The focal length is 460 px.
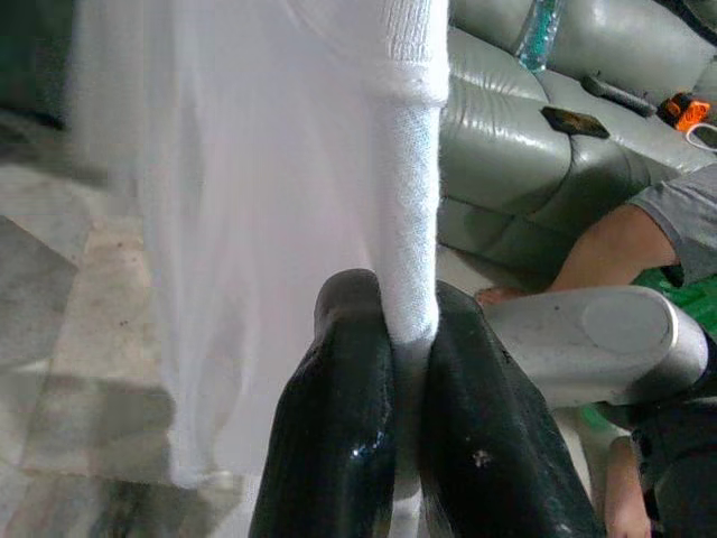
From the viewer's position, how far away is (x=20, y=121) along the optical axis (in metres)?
1.023

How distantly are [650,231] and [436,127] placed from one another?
1302 millimetres

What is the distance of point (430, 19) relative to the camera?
2.38 inches

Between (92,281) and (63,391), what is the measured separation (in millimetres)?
218

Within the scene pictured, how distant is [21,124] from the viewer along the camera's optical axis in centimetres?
101.7

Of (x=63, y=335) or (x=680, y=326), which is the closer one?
(x=680, y=326)

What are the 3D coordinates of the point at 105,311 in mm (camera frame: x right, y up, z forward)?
(-490, -82, 864)

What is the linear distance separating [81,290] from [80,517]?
0.398 meters

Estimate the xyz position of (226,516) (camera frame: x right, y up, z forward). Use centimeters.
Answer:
(-22.1, -41.0, 74.2)

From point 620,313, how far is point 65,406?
2.722 ft

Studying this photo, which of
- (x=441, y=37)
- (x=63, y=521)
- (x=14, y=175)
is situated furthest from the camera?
(x=14, y=175)

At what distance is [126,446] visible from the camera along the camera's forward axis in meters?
0.750

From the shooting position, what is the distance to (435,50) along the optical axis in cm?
6.1

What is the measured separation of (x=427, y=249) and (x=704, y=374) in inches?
13.92

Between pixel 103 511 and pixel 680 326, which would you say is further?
pixel 103 511

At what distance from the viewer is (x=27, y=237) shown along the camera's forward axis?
0.884 metres

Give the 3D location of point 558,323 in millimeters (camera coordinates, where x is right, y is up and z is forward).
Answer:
(150, -42, 340)

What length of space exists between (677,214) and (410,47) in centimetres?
130.7

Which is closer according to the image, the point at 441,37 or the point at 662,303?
the point at 441,37

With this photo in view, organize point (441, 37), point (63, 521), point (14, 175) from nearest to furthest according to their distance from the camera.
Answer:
1. point (441, 37)
2. point (63, 521)
3. point (14, 175)

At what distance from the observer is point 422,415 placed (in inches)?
2.62

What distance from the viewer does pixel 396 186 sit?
0.207 feet

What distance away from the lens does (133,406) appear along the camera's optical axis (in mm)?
789
